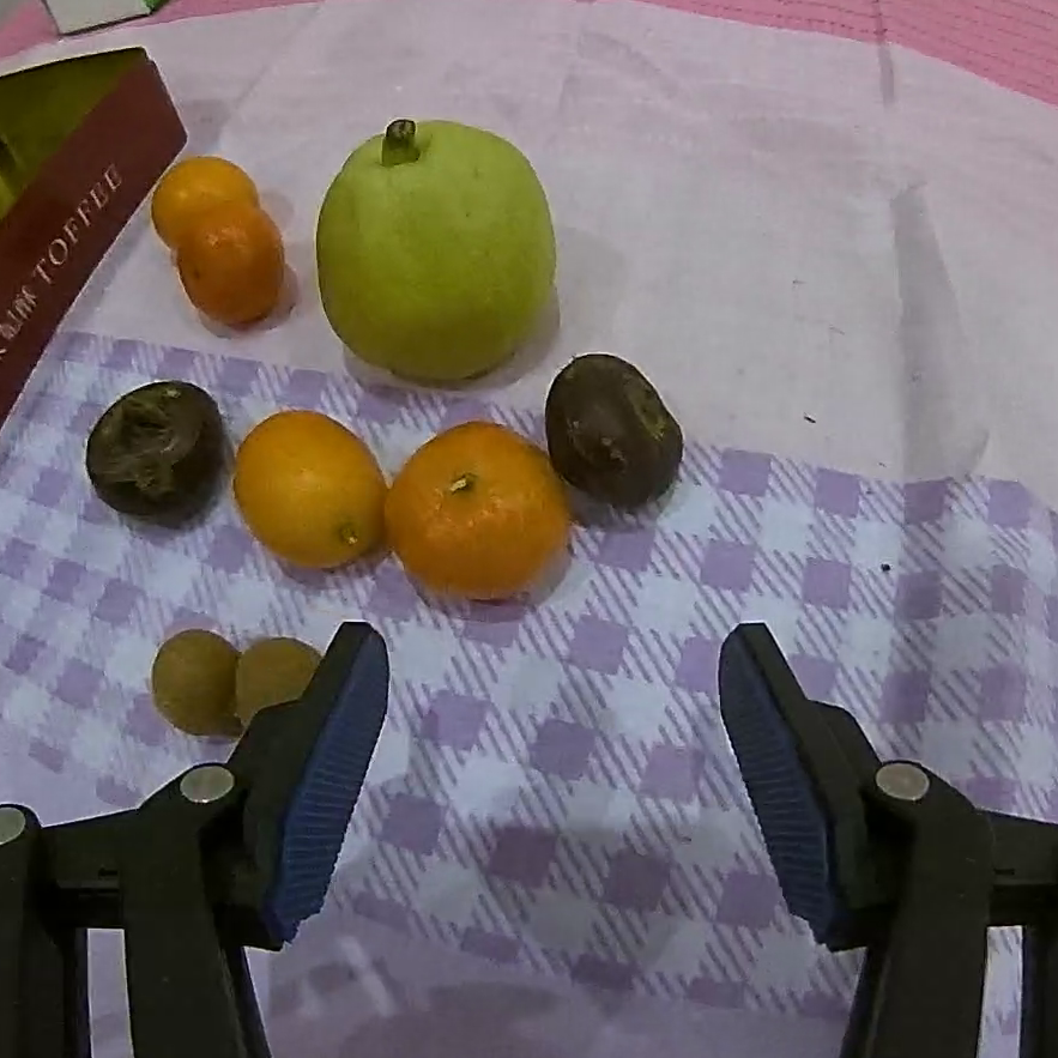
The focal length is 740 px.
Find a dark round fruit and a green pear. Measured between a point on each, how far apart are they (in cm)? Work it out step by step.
Dark round fruit: at (614, 439), depth ≈ 16.0 cm
Green pear: at (434, 222), depth ≈ 16.3 cm
Gap across the image ≈ 6.4 cm
Depth gap = 16.3 - 16.0 = 0.3 cm
Straight-line distance = sqrt(gap across the image^2 + depth gap^2) = sqrt(6.4^2 + 0.3^2) = 6.4 cm
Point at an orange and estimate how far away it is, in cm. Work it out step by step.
Position in the image: (473, 514)
Opposite edges: (420, 581), (535, 446)
Apparent size = sqrt((535 - 420)^2 + (581 - 446)^2) = 177 px
Actual size ≈ 3.8 cm
Depth = focal length * actual size / apparent size = 740 * 3.8 / 177 = 15.9 cm
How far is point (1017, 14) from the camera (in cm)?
31.2
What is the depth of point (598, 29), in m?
0.298
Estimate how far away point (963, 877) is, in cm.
5.7
